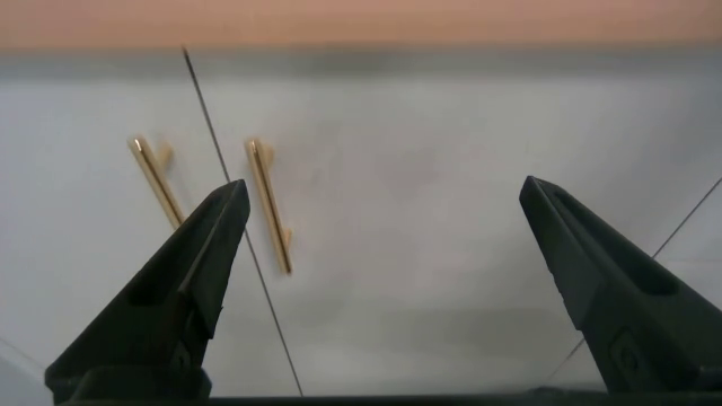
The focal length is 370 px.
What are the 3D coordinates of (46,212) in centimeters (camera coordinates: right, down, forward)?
(-25.6, 0.5, 29.1)

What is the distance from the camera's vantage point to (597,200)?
0.941 ft

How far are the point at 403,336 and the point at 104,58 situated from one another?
1.365ft

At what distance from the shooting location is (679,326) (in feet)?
0.224

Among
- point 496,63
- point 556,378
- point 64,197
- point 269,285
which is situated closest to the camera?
point 496,63

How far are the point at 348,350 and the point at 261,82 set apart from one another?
39.7cm

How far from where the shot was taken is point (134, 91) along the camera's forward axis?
0.214m

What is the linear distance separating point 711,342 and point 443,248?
266mm

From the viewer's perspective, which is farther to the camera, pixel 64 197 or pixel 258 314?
pixel 258 314

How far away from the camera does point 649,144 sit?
24.7 centimetres

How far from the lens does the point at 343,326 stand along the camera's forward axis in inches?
17.42

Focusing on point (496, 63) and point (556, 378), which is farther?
point (556, 378)

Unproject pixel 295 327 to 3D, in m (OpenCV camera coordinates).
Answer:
(-0.080, 0.149, 0.444)

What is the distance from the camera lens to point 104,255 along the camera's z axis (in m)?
0.335

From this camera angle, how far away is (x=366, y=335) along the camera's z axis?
0.465 m

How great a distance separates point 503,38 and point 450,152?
8.2 centimetres

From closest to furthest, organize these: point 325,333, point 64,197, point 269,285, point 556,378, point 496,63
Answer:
point 496,63 < point 64,197 < point 269,285 < point 325,333 < point 556,378

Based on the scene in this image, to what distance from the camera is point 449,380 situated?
0.604m

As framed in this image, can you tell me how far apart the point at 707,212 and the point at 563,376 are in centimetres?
39.6

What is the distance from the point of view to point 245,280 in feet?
1.200

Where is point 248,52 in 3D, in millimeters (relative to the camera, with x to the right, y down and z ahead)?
(-61, -84, 197)

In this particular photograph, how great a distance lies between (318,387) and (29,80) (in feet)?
1.911

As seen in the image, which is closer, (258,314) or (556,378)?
(258,314)
